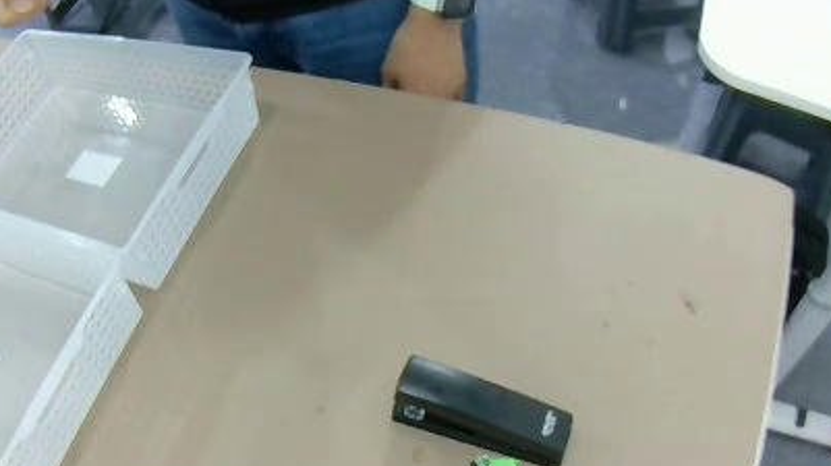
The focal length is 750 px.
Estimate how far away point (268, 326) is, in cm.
56.5
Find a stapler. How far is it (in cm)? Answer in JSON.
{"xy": [485, 411], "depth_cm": 45.4}
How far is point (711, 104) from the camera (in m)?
1.69
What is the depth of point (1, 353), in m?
0.60
